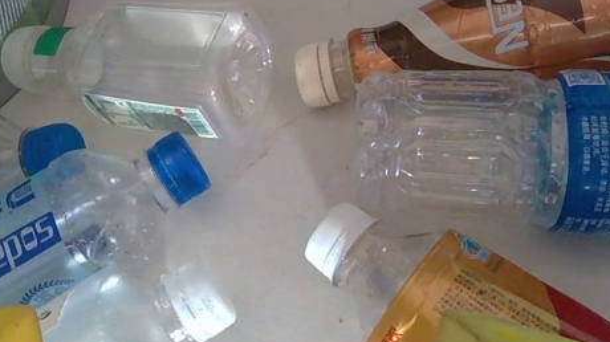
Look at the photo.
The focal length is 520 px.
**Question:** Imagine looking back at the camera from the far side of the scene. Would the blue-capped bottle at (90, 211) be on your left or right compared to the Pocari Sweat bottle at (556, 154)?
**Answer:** Right

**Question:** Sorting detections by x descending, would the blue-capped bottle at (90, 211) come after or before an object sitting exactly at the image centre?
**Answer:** After

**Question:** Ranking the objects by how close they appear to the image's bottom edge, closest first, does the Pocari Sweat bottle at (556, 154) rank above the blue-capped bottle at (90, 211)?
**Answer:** No

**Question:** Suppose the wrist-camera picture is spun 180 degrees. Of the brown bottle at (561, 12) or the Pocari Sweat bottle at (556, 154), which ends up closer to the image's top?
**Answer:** The Pocari Sweat bottle

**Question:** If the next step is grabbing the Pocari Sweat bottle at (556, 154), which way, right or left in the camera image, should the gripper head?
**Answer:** Right

